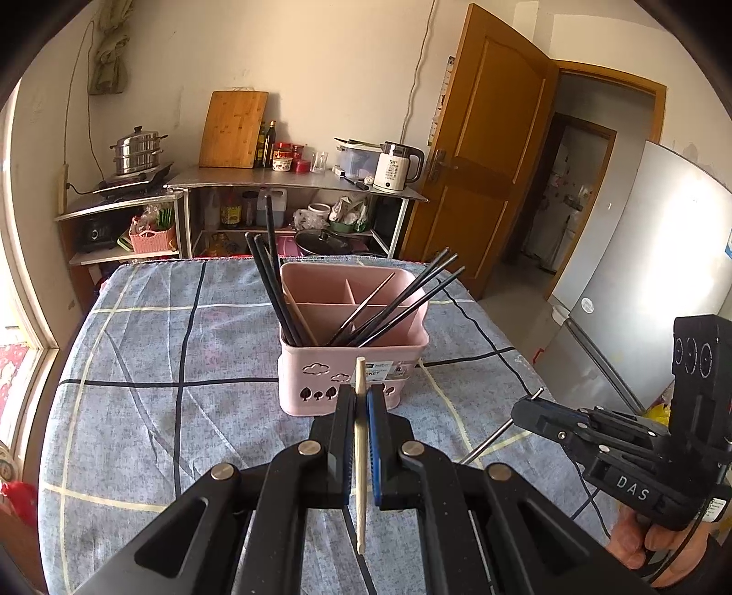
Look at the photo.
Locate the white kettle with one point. (397, 165)
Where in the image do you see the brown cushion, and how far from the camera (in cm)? I don't see any brown cushion in this image.
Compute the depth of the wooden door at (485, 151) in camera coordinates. around 126.6 centimeters
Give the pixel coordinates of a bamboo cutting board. (233, 129)
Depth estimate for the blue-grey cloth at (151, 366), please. around 29.0 centimeters
